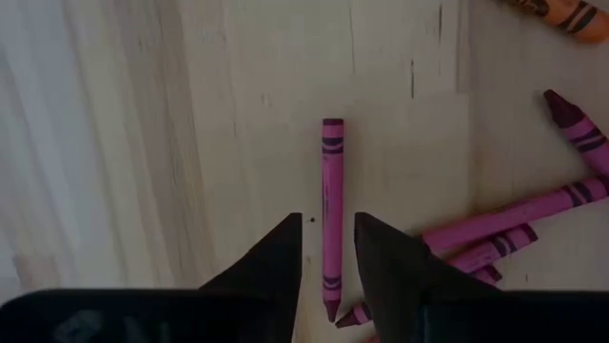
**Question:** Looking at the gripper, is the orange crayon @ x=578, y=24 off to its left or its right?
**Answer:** right

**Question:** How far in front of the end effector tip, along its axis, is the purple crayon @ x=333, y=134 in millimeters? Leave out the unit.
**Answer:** 22

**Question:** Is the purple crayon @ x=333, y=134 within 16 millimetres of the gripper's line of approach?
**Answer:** no

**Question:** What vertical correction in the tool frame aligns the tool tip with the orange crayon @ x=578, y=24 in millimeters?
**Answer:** up by 68

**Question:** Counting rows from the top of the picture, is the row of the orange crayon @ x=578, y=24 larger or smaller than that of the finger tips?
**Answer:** smaller

